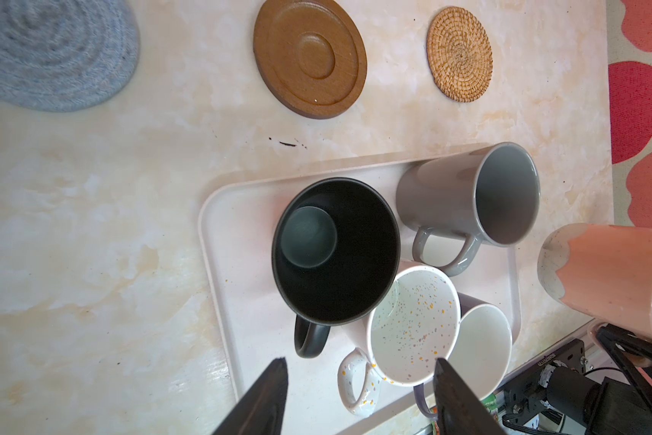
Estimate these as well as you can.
end effector approach offset of the speckled mug @ (407, 332) = 4.9 inches
forward distance from the fingertips along the approach axis to the grey coaster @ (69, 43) = 6.2 inches
lateral move to align with the speckled mug @ (407, 332) = 2.0 inches right
the brown disc @ (308, 42) position wrt fingertips = 1.8 inches left, 4.9 inches up and 9.2 inches forward
wrist-cam vertical offset from the gripper's centerline to the grey coaster = 4.5 inches up
TCP lateral offset to the grey coaster = 8.0 inches left
